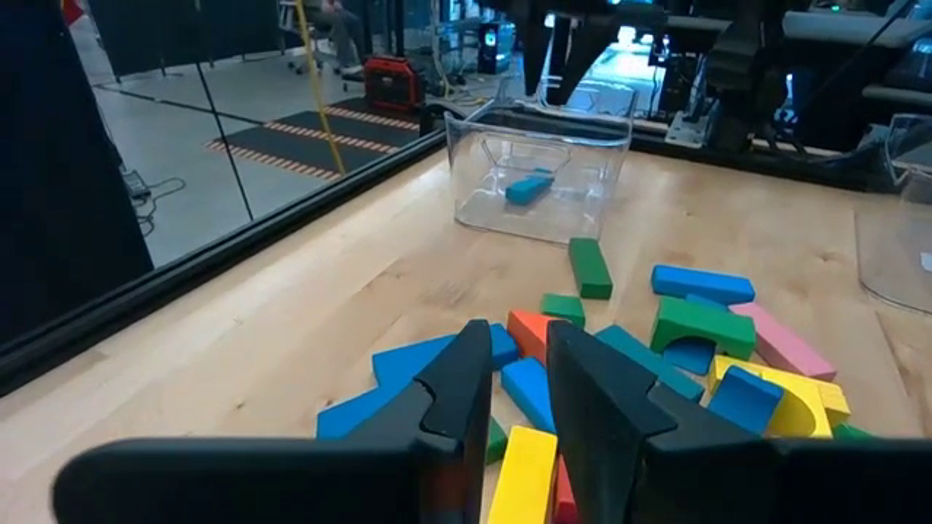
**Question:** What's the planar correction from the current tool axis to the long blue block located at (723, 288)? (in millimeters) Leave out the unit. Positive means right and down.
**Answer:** (186, 86)

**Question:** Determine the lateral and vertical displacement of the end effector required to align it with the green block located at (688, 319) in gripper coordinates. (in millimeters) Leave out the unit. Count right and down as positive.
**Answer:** (133, 83)

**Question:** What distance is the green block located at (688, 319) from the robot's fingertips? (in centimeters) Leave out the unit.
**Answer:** 24.2

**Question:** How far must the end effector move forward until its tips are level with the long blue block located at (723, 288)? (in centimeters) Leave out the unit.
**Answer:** 24.2

